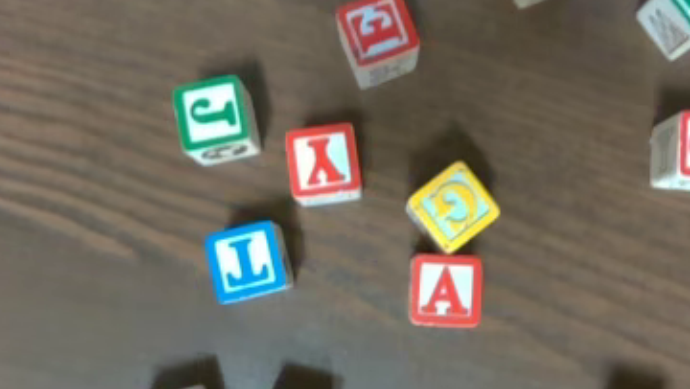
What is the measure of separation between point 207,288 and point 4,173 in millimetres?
114

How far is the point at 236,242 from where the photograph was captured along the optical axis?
0.888 ft

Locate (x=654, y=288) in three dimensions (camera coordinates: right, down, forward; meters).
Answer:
(0.149, 0.045, 0.288)

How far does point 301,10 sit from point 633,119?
172mm

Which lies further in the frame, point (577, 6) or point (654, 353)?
point (577, 6)

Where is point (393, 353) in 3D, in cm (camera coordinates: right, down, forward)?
(2.4, 7.5, 29.0)

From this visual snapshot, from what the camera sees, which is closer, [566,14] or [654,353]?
[654,353]

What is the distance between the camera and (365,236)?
0.980 feet

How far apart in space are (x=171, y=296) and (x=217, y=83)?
0.335ft

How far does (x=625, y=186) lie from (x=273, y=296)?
178mm

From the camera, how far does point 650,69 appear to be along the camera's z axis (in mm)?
303

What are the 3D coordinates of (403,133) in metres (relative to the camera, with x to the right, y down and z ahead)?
(0.029, -0.029, 0.305)

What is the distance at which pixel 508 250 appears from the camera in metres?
0.294

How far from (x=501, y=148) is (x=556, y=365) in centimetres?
10.7

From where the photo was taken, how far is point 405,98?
1.008ft

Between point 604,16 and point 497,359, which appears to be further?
point 604,16

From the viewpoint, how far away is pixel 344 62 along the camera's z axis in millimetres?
312

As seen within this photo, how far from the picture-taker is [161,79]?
0.315 m

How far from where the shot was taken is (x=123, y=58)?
0.317 m

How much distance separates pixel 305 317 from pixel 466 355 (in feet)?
0.258

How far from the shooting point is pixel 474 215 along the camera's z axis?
268 mm
